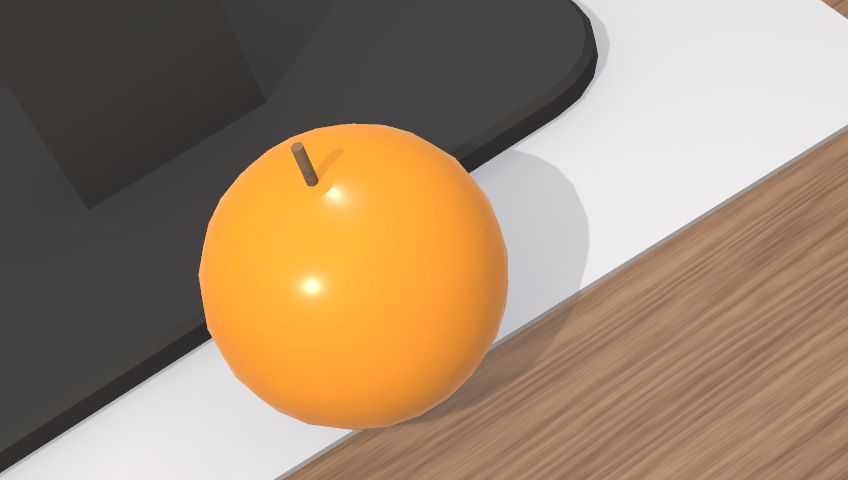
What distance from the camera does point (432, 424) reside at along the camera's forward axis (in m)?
0.295

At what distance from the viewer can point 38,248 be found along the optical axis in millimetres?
345

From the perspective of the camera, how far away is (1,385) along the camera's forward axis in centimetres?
31.7

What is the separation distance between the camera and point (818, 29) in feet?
1.121

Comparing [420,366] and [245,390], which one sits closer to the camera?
[420,366]

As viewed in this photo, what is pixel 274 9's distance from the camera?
38.5 cm

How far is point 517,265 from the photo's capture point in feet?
1.036

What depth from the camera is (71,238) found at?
344 mm

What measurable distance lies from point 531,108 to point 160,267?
0.101 metres

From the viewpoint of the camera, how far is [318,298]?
9.99 inches

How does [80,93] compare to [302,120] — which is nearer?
[80,93]

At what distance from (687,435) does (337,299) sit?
8.1 centimetres

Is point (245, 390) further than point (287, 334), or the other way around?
point (245, 390)

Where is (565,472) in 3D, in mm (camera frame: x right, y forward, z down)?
(30, 279, 49)

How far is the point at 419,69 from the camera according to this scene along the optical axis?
353 millimetres

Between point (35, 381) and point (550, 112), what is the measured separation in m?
0.142

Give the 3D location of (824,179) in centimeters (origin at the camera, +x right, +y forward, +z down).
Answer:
(9.4, 31.2, -1.4)

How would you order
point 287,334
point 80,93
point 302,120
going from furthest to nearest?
point 302,120, point 80,93, point 287,334

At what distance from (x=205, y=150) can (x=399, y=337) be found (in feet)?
0.389

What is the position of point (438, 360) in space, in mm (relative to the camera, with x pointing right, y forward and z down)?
(3, 263, 24)

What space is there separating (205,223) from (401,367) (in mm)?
96

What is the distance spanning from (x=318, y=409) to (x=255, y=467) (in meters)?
0.038

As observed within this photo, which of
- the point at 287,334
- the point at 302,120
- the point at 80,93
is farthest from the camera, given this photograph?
the point at 302,120
